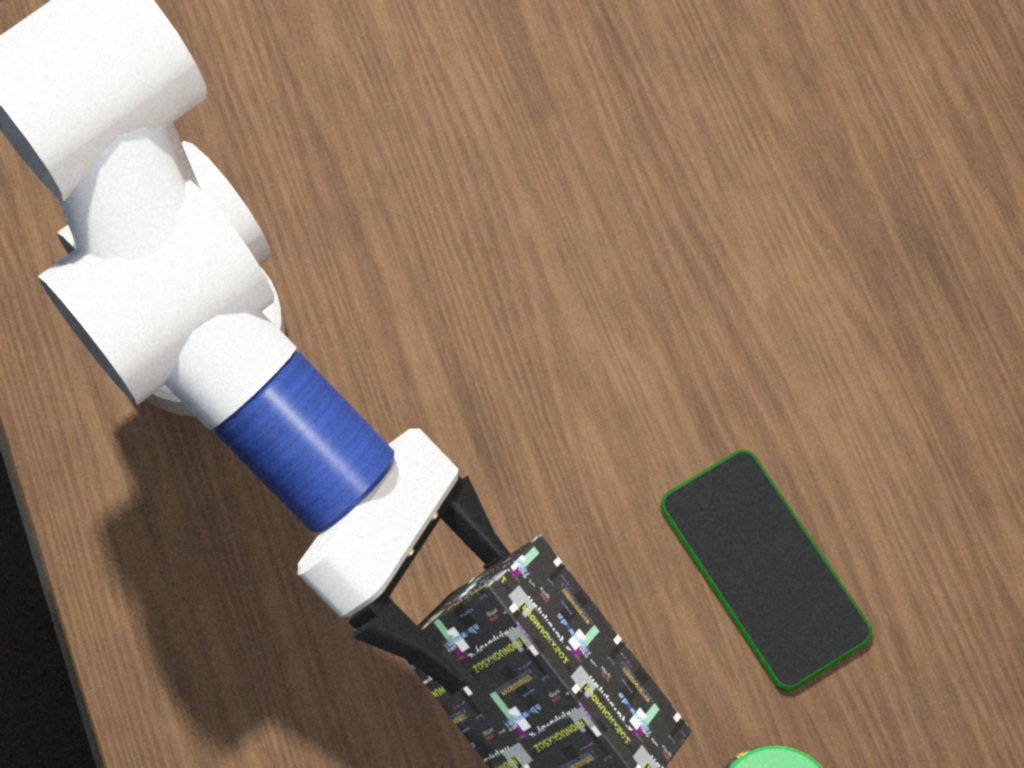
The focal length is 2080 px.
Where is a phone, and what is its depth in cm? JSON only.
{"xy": [765, 570], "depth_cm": 126.9}
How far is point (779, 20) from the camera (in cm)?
140.1
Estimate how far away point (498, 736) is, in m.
1.10
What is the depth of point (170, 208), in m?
1.03
